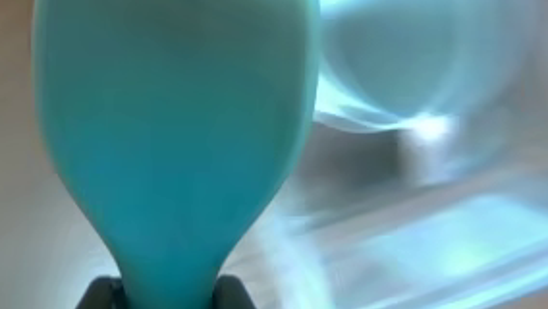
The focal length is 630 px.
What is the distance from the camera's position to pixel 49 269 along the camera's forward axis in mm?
326

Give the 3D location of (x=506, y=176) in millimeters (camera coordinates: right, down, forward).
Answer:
(135, 12, 408)

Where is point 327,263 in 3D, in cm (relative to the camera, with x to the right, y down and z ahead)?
(2.8, 6.1, 37.7)

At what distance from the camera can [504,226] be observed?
1.350 feet

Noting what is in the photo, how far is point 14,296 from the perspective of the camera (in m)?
0.32

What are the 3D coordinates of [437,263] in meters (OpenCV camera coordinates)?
(0.092, 0.062, 0.400)

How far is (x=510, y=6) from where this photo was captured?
15.58 inches

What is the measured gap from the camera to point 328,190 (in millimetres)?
372

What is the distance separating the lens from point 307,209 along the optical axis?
1.211 ft

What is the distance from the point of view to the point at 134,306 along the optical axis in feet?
0.28

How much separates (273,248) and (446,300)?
113 millimetres

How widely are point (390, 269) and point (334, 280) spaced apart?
3.5 centimetres

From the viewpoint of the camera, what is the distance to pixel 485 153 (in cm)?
40.2

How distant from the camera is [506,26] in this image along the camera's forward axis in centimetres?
39.6
